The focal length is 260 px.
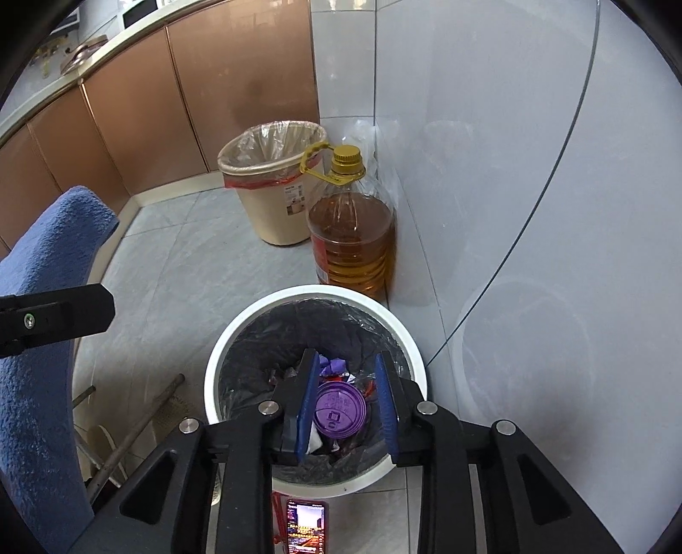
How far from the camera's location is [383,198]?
0.47m

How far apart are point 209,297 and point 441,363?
0.61 m

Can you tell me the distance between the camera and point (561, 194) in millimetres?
82

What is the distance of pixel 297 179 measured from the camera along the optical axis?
21.17 inches

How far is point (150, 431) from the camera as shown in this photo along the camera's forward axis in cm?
43.6

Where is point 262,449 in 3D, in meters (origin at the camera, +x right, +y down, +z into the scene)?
(-0.023, 0.044, 0.060)

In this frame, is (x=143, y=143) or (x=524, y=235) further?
(x=143, y=143)

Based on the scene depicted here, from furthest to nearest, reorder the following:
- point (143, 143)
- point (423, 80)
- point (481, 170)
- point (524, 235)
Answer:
1. point (143, 143)
2. point (423, 80)
3. point (481, 170)
4. point (524, 235)

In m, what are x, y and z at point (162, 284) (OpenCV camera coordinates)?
(-0.566, -0.019, 0.671)

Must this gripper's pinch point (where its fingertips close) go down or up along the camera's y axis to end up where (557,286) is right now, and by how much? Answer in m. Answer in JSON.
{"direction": "up", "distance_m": 0.039}

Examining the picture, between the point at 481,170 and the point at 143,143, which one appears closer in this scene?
the point at 481,170

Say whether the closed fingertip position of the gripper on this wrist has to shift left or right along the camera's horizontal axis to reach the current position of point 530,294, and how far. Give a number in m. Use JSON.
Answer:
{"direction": "right", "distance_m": 0.097}

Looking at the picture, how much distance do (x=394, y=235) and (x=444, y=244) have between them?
9.48 inches

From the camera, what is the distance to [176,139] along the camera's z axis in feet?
2.28

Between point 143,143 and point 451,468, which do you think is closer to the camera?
point 451,468

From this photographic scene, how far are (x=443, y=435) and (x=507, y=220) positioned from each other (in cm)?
12.7

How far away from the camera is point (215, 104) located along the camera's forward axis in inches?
24.43

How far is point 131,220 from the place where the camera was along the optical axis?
34.21 inches

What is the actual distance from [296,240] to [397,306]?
0.35m

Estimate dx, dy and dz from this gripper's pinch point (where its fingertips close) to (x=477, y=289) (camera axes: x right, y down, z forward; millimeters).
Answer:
(97, -38, 50)

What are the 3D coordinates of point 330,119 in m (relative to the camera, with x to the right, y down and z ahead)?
(-0.039, -0.444, 0.576)

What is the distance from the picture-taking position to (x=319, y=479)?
21.9 cm

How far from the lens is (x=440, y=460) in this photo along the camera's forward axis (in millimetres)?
55

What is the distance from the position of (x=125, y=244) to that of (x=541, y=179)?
1232 mm

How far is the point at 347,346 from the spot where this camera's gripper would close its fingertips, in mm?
277

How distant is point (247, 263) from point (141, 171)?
717 mm

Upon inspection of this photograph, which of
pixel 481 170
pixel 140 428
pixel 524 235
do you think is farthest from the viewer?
pixel 140 428
